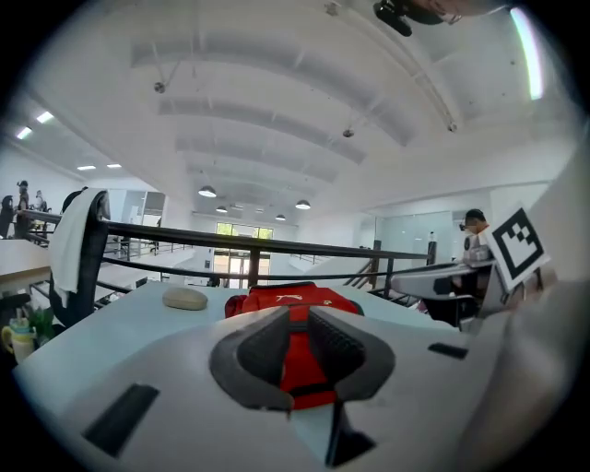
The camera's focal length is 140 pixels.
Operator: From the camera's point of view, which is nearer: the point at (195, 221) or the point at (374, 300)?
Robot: point at (374, 300)
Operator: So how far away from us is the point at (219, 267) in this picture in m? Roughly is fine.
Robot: 7.3
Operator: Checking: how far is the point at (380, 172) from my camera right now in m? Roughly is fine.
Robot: 3.3
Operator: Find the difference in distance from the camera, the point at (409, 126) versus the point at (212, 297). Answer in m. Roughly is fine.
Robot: 1.5
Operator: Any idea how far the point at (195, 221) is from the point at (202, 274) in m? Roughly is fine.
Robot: 7.2
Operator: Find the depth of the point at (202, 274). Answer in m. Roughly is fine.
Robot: 0.7
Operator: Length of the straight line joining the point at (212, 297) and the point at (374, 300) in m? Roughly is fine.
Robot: 0.8
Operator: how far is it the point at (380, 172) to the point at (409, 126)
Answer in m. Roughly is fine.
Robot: 1.4
